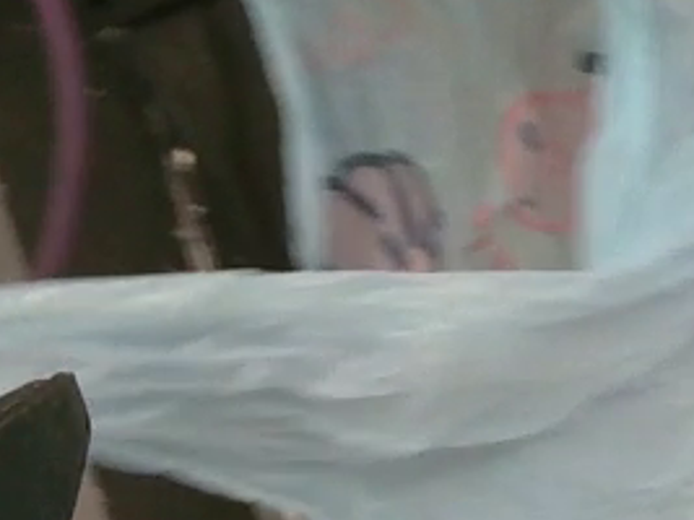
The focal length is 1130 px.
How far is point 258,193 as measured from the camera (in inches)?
13.41

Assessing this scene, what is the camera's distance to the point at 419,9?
0.232 meters

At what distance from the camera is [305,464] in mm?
187

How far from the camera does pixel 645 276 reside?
194 millimetres

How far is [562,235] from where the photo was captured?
0.791ft

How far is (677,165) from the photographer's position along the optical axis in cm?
20.6

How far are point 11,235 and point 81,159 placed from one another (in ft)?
0.107

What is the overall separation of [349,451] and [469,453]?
2.1cm

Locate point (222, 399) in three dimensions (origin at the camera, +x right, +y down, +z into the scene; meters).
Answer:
(-0.019, 0.022, 0.180)

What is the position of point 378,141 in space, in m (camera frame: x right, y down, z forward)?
(0.007, -0.024, 0.234)

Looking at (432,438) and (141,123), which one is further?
(141,123)

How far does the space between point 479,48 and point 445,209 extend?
3.5cm

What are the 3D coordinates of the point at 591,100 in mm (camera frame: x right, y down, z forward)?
(53, -34, 239)

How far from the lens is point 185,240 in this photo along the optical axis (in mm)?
344

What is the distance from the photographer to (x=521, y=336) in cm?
18.5

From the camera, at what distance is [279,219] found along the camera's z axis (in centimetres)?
33.8

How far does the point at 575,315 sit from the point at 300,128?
2.85 inches

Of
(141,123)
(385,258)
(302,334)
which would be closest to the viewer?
(302,334)

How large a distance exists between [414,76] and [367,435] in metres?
0.083

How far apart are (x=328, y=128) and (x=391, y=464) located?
0.074 m

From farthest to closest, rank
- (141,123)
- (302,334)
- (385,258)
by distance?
(141,123), (385,258), (302,334)
